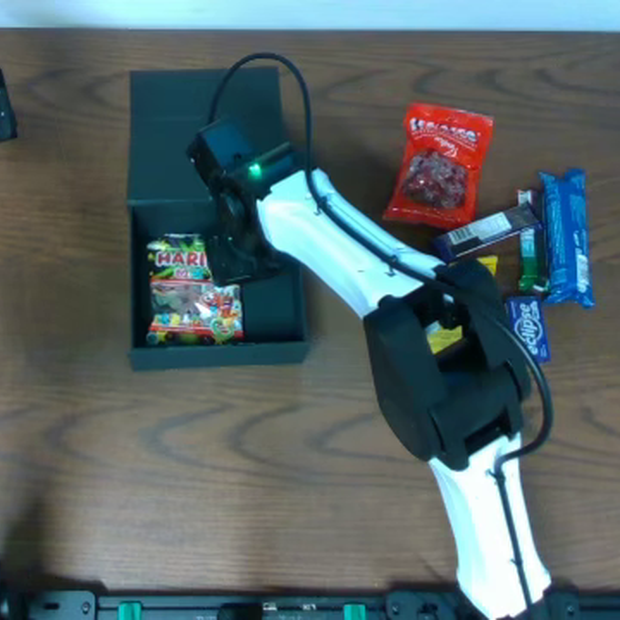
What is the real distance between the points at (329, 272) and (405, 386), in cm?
12.6
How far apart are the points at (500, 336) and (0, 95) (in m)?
0.480
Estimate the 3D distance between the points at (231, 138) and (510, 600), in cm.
47.8
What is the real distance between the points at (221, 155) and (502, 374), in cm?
33.8
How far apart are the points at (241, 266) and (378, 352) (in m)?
0.323
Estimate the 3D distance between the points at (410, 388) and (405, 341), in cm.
3.3
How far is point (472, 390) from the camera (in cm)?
54.9
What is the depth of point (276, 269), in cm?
85.5
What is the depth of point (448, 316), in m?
0.575
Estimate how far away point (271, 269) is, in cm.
85.5
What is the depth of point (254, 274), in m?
0.852
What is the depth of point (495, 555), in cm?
62.8
